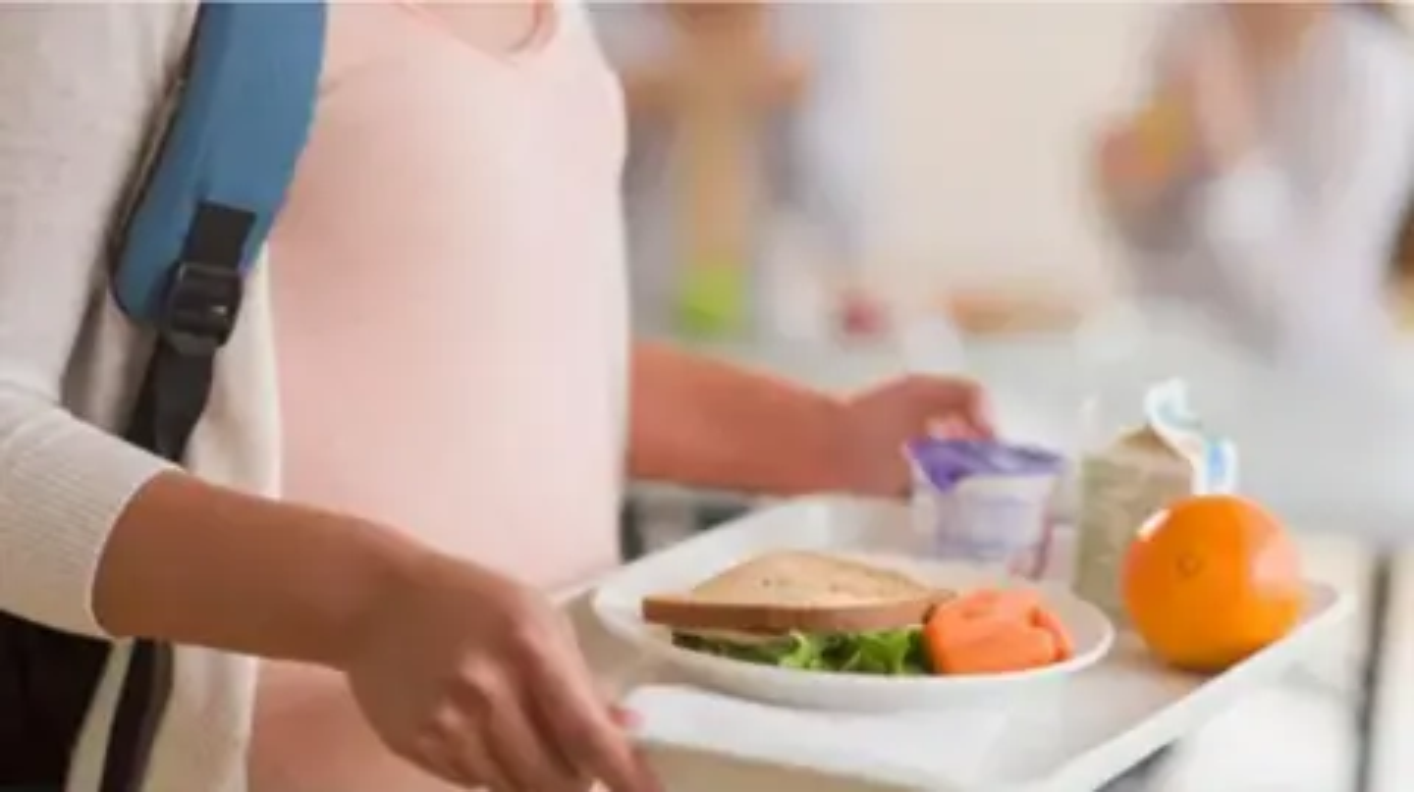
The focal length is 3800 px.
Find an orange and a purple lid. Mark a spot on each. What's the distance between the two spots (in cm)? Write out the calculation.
Orange: pixel (1212, 581), depth ≈ 173.2 cm
Purple lid: pixel (976, 460), depth ≈ 195.3 cm
Offset in the image plane ≈ 10.5 cm
Depth offset = 195.3 - 173.2 = 22.1 cm
Straight-line distance = √(offset in the image plane² + depth offset²) = √(10.5² + 22.1²) = 24.5 cm
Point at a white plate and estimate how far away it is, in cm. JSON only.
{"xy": [849, 684], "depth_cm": 161.4}
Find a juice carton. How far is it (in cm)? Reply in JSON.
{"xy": [1144, 487], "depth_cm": 186.2}
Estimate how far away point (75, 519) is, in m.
1.60
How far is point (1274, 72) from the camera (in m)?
2.54
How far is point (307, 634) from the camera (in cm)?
154.8
